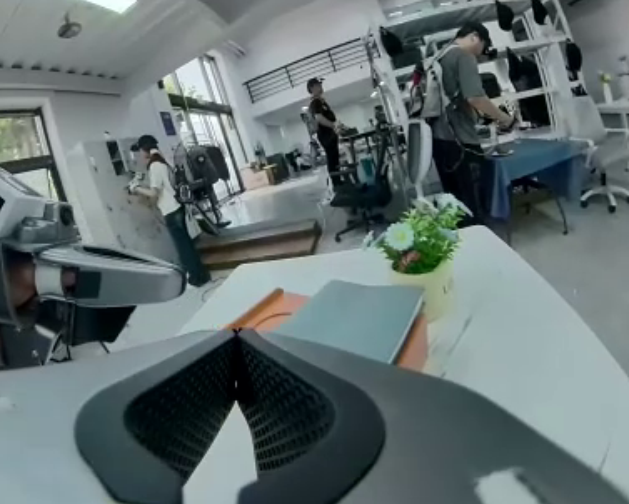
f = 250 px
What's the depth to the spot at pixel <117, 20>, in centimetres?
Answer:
129.6
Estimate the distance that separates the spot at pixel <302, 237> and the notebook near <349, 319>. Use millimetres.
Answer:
2468
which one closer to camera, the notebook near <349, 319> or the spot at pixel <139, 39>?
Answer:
notebook near <349, 319>
